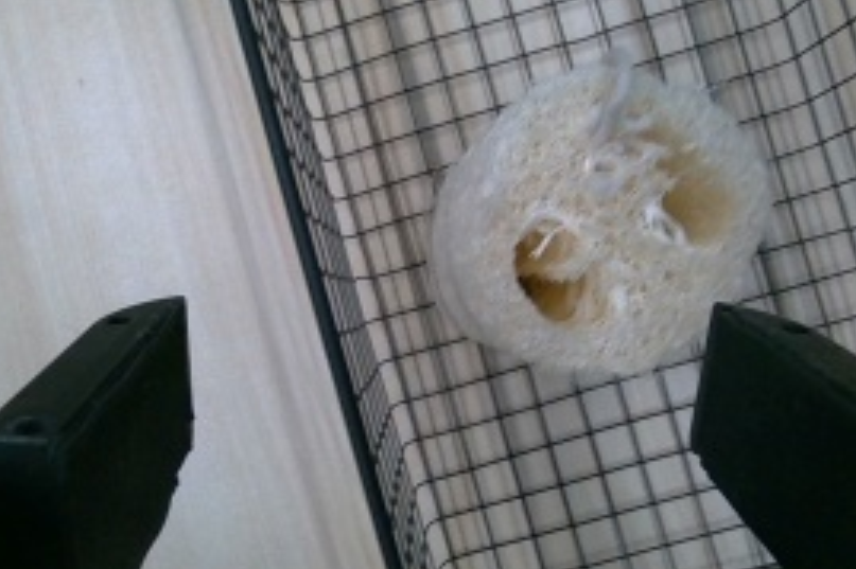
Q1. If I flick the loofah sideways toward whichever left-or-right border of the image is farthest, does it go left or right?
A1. Left

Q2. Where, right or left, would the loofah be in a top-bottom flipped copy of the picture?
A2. Right

